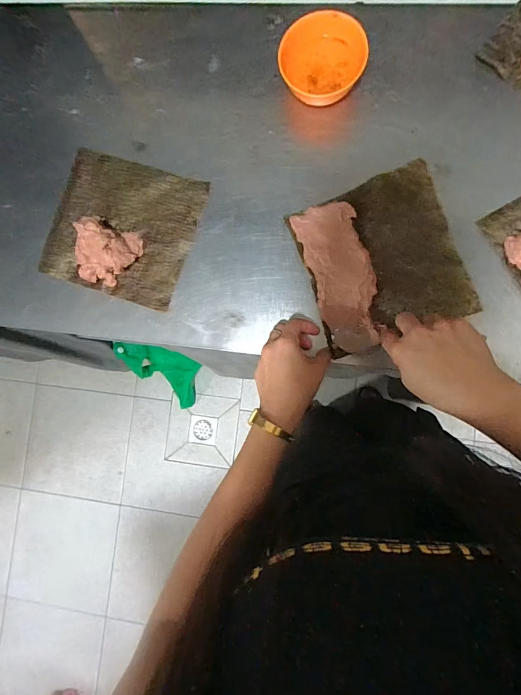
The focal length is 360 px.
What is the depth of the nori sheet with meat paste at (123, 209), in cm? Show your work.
Opposite edges: (58, 206), (190, 249)
Physical span ≈ 18.7 cm
Span in the image = √((190 − 58)² + (249 − 206)²) = 139 px
Depth = focal length × physical span / span in the image = 360 × 18.7 / 139 = 48.4 cm
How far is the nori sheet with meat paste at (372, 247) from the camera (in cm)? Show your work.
Opposite edges: (404, 164), (464, 317)
Physical span ≈ 20.4 cm
Span in the image = √((464 − 404)² + (317 − 164)²) = 164 px
Depth = focal length × physical span / span in the image = 360 × 20.4 / 164 = 44.8 cm
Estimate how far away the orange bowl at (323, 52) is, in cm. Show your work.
Opposite edges: (323, 9), (323, 107)
Physical span ≈ 12.2 cm
Span in the image = 107 − 9 = 98 px
Depth = focal length × physical span / span in the image = 360 × 12.2 / 98 = 44.8 cm
